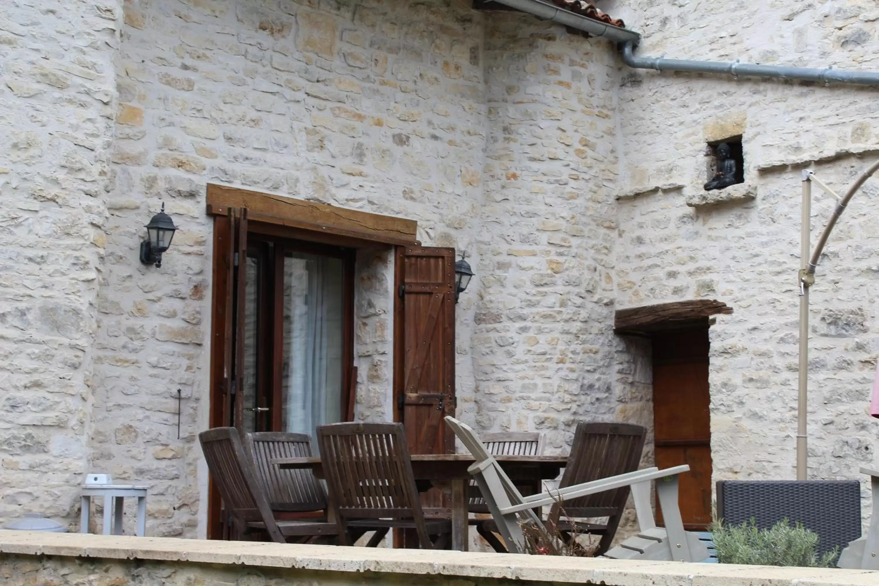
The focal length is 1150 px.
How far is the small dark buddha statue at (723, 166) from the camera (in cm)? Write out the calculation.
Endpoints: (725, 142), (709, 190)
Real size ≈ 33.9 cm
Size in pixels = √((725 − 709)² + (190 − 142)²) = 51 px
Depth = focal length × real size ÷ size in pixels = 1150 × 33.9 ÷ 51 = 764.4 cm
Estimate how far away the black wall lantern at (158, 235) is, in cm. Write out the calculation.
Endpoints: (163, 202), (141, 261)
Real size ≈ 34.4 cm
Size in pixels = √((163 − 141)² + (261 − 202)²) = 63 px
Depth = focal length × real size ÷ size in pixels = 1150 × 34.4 ÷ 63 = 627.9 cm
